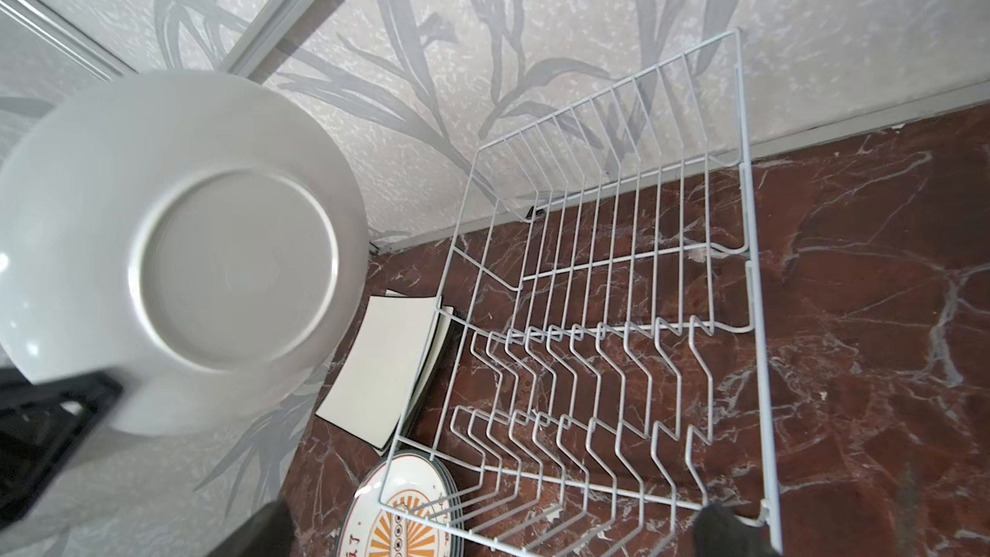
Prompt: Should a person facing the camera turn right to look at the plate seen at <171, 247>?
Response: yes

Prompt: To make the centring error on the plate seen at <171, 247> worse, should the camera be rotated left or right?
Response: right

